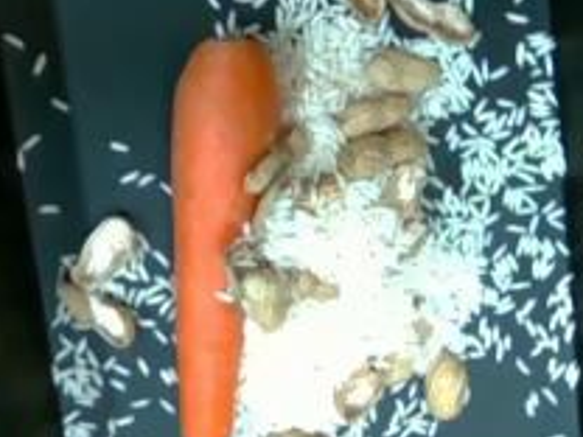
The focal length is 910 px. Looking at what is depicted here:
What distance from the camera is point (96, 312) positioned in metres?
0.285

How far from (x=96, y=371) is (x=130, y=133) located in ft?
0.257

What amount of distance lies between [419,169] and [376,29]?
0.144ft

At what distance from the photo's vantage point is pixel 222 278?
265 millimetres

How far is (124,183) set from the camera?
0.282 m

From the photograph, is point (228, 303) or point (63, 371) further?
point (63, 371)

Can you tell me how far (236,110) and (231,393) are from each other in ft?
0.290

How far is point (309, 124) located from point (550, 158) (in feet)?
0.249

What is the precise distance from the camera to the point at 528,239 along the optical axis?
0.952ft

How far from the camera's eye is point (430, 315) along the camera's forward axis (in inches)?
11.41

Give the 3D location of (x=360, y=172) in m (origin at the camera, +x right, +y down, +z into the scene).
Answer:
(0.019, -0.013, 0.266)

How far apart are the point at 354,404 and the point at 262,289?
0.055 meters

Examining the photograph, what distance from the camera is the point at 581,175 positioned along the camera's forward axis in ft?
0.944

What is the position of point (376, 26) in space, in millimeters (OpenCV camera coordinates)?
(25, -57, 276)

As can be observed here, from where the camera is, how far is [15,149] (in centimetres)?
27.9

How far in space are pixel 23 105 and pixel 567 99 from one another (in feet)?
0.546

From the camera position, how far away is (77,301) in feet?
0.937

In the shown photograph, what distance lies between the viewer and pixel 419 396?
29.7 cm

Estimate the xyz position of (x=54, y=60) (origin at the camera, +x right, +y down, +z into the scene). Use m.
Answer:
(-0.073, -0.049, 0.276)
